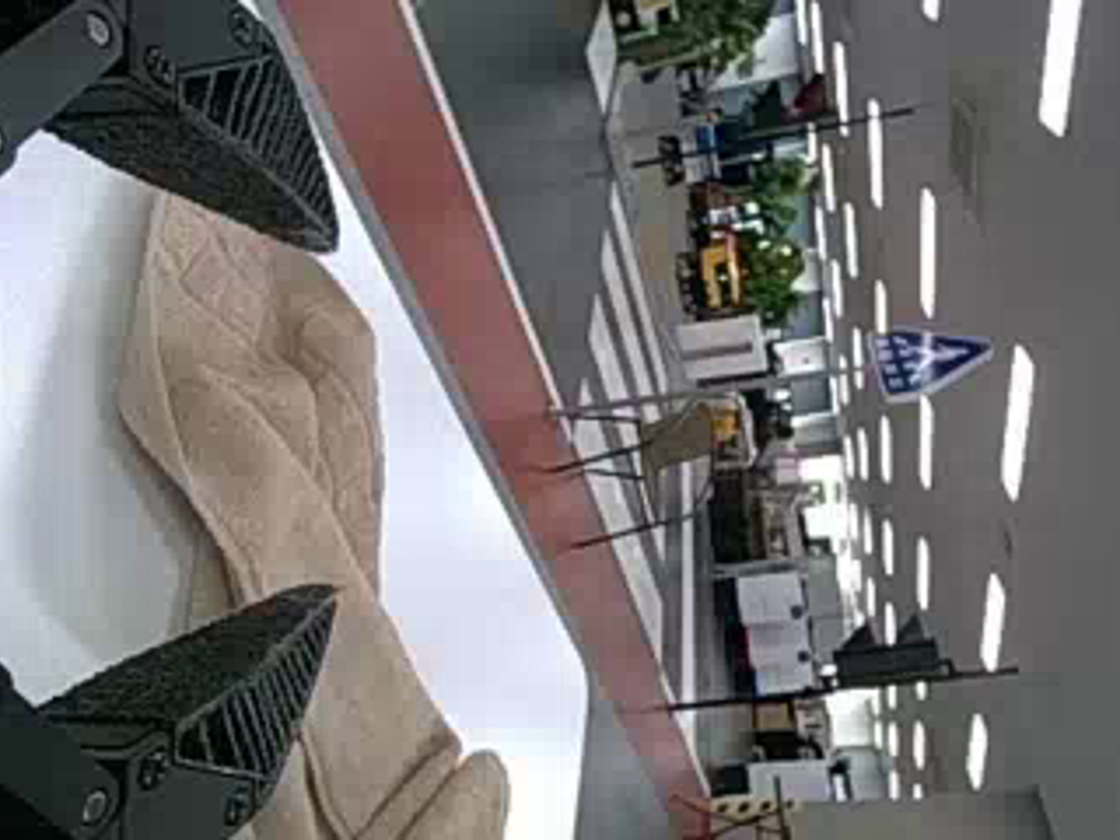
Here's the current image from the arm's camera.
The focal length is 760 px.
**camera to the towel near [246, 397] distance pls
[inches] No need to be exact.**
14 in

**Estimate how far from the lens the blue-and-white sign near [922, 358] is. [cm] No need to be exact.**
329 cm

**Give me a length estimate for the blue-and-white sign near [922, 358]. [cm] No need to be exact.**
46 cm

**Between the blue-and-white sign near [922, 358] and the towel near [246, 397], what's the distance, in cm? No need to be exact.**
329 cm

